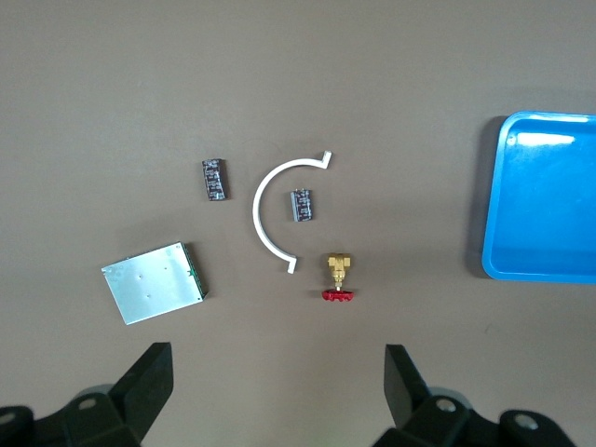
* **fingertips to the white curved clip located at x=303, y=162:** 16.3 inches
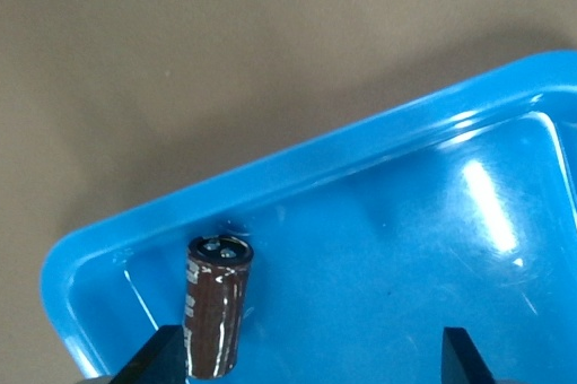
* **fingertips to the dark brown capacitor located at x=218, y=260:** 2.2 inches
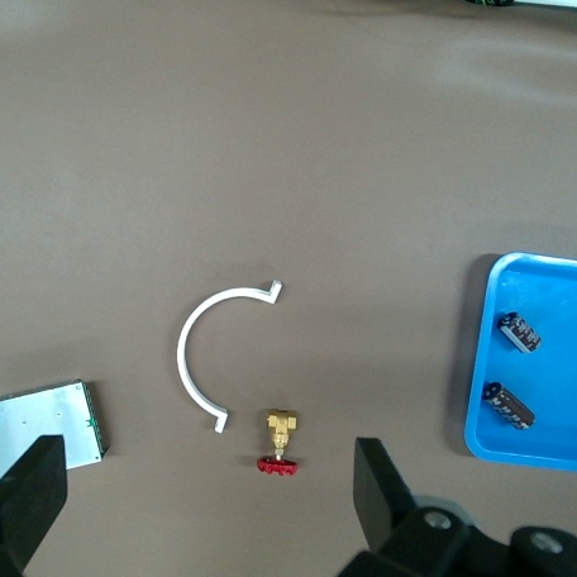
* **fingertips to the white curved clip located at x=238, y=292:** 17.1 inches
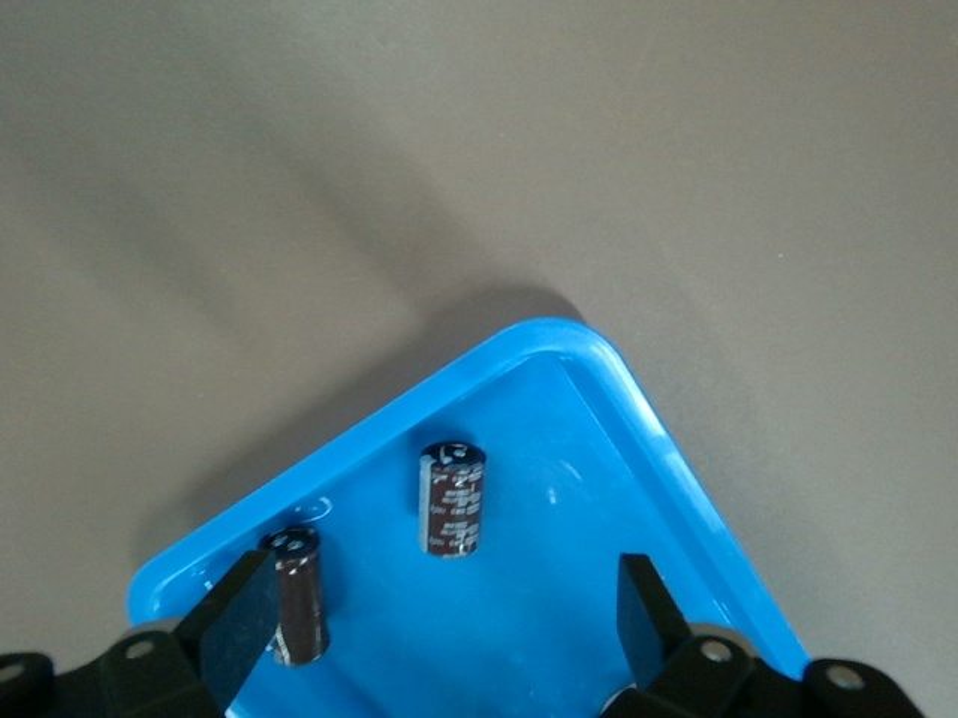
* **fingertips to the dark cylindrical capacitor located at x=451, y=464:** 3.6 inches
